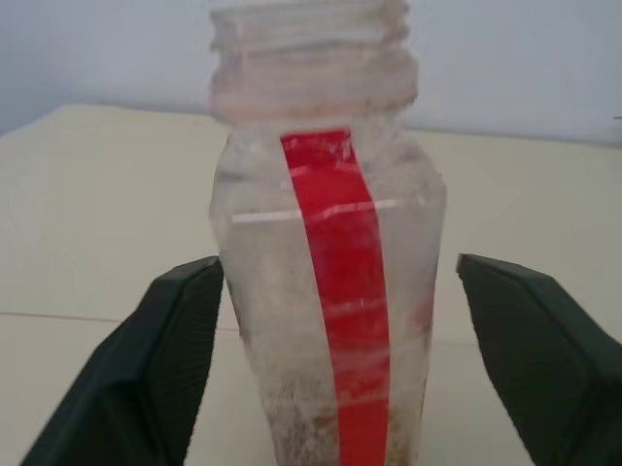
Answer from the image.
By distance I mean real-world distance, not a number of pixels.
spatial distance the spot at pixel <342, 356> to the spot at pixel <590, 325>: 47mm
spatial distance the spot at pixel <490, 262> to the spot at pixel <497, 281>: 7mm
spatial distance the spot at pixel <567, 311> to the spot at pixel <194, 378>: 68mm
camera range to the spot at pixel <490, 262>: 88mm
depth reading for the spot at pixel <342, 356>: 86mm
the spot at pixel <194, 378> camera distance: 72mm
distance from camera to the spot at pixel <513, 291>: 76mm
